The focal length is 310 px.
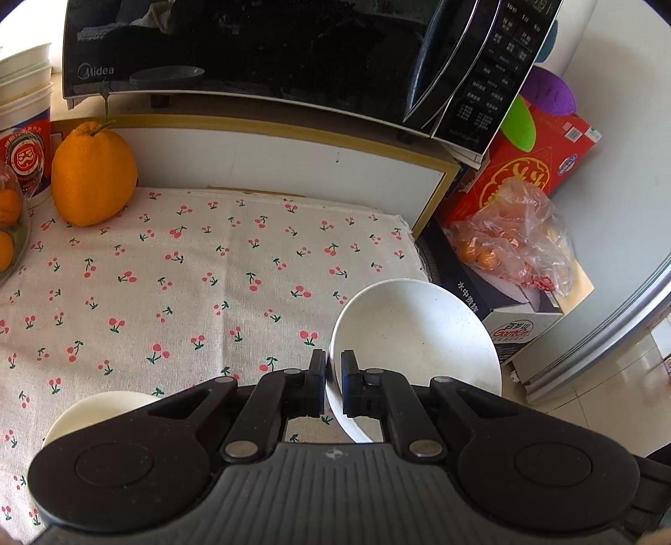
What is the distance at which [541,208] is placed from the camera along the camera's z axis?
462mm

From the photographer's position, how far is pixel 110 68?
0.164 metres

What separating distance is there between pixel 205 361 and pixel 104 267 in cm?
12.8

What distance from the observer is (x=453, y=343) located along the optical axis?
193 mm

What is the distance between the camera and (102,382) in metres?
0.161

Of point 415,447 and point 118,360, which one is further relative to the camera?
point 118,360

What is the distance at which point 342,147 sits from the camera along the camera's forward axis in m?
0.332

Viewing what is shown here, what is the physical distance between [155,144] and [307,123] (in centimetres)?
17.0

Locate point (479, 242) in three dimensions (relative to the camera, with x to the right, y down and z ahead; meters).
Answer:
(0.251, -0.072, 0.488)

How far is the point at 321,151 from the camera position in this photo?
1.085 feet

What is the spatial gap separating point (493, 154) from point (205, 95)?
44.9 cm

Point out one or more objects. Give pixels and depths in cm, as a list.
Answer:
- white bowl (413, 331): 20.0 cm
- black microwave (273, 50): 20.1 cm
- large orange fruit (94, 174): 19.7 cm
- cherry-print tablecloth (189, 285): 23.6 cm

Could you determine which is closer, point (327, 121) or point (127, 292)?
point (127, 292)

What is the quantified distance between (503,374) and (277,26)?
824 millimetres

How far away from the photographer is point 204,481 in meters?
0.047

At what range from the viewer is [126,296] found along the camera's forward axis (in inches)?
8.23

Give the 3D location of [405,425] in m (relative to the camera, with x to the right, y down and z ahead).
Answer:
(0.018, 0.034, 0.070)

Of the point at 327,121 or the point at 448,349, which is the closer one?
the point at 448,349
